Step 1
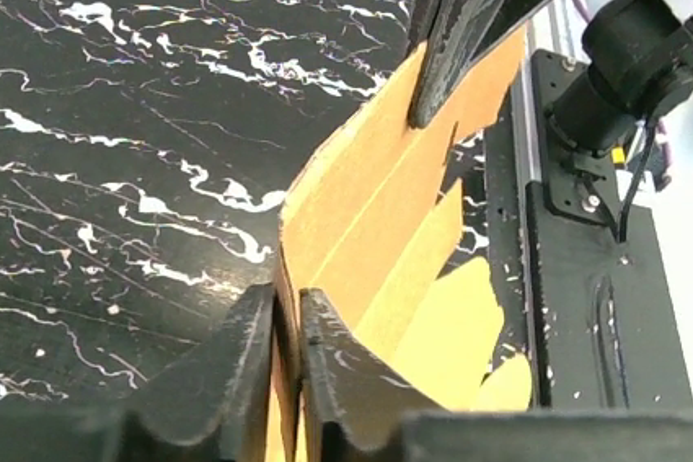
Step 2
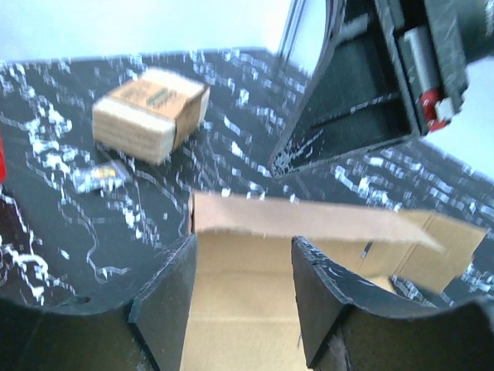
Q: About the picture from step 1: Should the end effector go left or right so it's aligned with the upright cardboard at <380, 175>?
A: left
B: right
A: B: right
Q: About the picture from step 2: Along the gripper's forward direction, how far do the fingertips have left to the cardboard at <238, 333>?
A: 1.0 centimeters
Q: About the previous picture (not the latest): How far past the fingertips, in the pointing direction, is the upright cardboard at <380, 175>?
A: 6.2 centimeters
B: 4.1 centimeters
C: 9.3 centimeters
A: A: 6.2 centimeters
